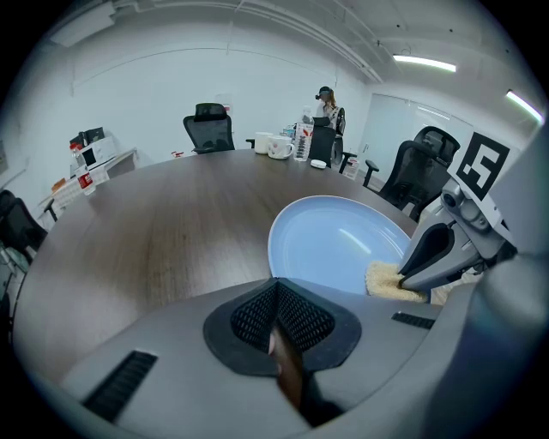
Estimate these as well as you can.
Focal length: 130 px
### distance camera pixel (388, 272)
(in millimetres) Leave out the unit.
135

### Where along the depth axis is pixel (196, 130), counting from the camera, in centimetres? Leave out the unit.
105.5

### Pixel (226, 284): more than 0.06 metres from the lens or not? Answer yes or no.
yes

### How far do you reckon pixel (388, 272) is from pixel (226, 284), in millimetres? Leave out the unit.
208

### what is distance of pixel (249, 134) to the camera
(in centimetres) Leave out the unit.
230.7

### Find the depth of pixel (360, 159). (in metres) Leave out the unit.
3.452

